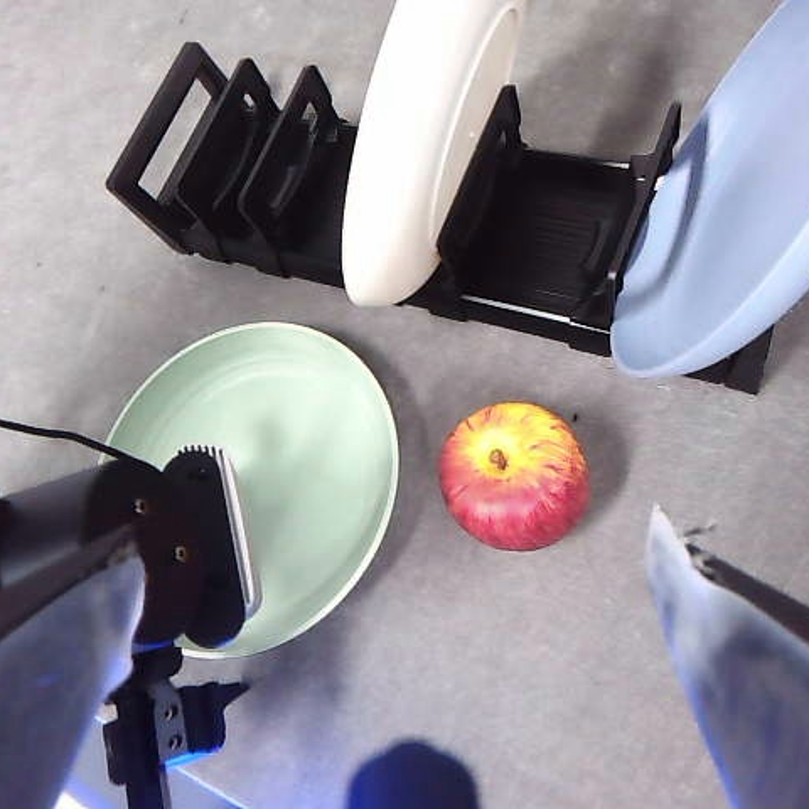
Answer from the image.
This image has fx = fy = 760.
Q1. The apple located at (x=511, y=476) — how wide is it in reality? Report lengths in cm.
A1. Looks like 7.0 centimeters.

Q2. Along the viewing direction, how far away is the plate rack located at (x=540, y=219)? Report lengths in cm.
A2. I'd estimate 46.6 centimeters.

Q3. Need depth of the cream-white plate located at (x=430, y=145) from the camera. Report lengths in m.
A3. 0.315 meters, roughly.

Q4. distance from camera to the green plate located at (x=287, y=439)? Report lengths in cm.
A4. 47.2 centimeters or so.

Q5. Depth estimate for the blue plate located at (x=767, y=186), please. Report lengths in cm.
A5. Depth: 34.9 centimeters.

